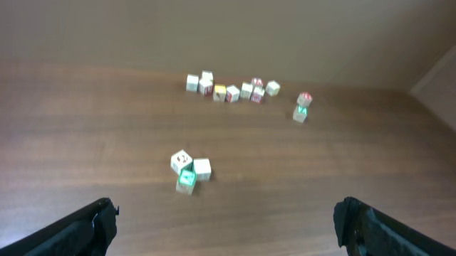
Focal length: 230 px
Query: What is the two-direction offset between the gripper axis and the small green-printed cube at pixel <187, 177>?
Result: left 7.3 centimetres / down 18.9 centimetres
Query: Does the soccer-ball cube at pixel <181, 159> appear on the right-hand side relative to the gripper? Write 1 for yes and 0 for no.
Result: 0
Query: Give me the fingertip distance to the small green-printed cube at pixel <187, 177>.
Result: 33.1 centimetres
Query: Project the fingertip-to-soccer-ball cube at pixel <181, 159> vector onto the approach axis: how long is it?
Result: 29.7 centimetres
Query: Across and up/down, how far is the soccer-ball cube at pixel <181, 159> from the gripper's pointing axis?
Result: left 8.9 centimetres / down 17.4 centimetres
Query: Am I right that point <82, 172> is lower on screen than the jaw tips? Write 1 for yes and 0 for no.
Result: 0
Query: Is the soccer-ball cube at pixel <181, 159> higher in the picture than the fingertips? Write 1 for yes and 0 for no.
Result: 1
